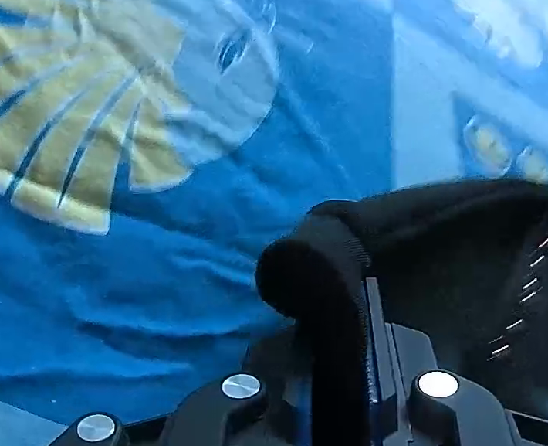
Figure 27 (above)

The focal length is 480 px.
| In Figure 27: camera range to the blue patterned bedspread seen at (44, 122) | 13.0 centimeters |
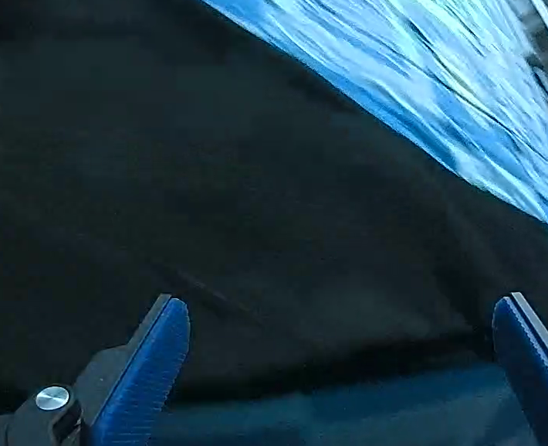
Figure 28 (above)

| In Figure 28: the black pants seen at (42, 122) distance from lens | 17.0 centimeters |
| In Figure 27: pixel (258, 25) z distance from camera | 19.6 centimeters |
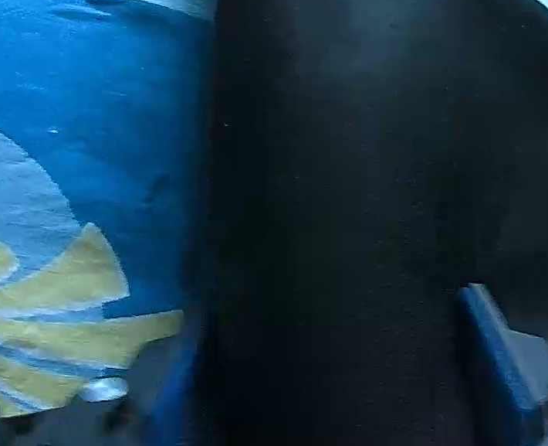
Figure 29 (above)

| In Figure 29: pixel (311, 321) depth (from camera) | 9.4 centimeters |
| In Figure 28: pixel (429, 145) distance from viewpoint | 40.3 centimeters |
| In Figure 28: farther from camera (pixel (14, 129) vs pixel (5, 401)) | pixel (14, 129) |
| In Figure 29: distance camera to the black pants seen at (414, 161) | 11.5 centimeters |
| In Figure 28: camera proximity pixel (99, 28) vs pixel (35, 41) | pixel (35, 41) |
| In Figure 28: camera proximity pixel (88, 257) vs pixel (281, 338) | pixel (88, 257) |
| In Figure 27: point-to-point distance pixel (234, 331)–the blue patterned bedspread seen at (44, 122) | 8.4 centimeters |
